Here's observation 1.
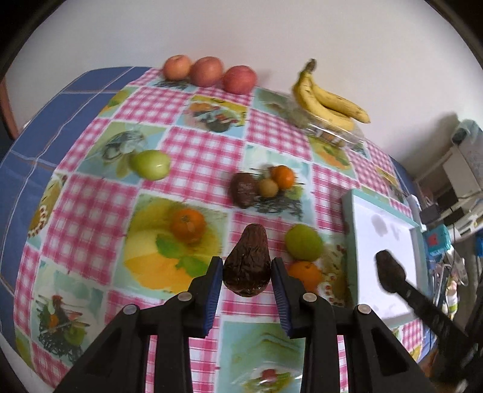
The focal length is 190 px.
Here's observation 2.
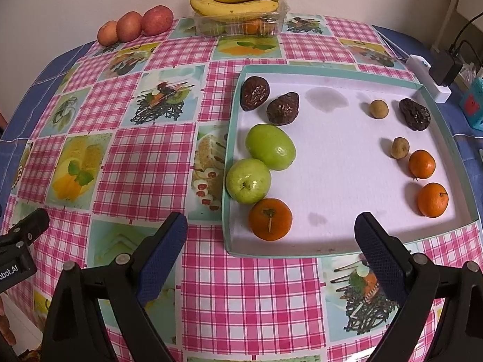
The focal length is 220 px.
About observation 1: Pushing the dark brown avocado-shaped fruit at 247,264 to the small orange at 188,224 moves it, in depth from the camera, farther
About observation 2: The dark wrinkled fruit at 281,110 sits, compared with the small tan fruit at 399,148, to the left in the photo.
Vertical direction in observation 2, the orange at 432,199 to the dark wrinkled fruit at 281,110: up.
